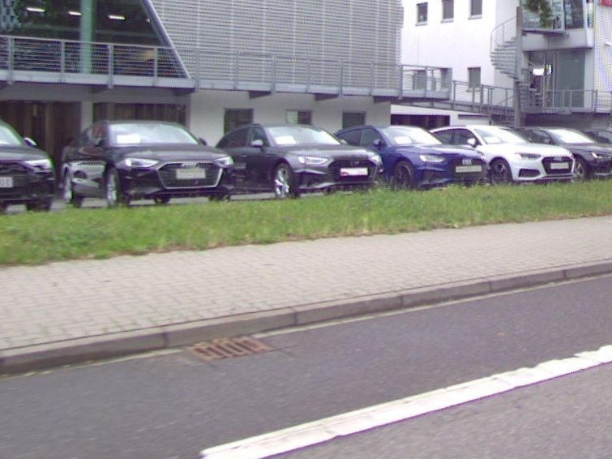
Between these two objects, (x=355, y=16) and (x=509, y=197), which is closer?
(x=509, y=197)

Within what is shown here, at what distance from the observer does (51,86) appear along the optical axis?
1062 inches

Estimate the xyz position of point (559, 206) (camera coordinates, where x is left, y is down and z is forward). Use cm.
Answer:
(-369, -28, 1140)

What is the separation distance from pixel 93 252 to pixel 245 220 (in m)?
2.04

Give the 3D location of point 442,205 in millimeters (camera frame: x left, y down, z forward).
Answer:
(-1850, -295, 10815)

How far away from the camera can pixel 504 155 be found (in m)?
16.1

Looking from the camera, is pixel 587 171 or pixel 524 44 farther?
pixel 524 44

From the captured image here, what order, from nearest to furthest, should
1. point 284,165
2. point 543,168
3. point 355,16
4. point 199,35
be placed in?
point 284,165 < point 543,168 < point 199,35 < point 355,16

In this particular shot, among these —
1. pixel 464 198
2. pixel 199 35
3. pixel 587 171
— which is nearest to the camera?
pixel 464 198

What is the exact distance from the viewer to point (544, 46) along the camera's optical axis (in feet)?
134

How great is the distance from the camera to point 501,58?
3853 cm

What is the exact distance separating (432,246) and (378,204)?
2.13 metres

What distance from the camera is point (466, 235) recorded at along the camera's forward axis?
9.42m

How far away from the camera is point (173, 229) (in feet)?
30.0

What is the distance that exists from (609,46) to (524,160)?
26.7 metres

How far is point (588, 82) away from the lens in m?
38.9

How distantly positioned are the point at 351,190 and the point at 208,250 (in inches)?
159

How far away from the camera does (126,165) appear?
40.4 feet

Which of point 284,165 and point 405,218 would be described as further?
point 284,165

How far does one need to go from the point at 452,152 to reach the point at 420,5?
34.8 m

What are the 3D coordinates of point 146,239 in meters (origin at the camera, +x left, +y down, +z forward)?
(1.56, 0.07, 8.59)

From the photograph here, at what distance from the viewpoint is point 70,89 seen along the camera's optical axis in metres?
27.2

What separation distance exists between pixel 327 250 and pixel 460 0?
38.2 metres
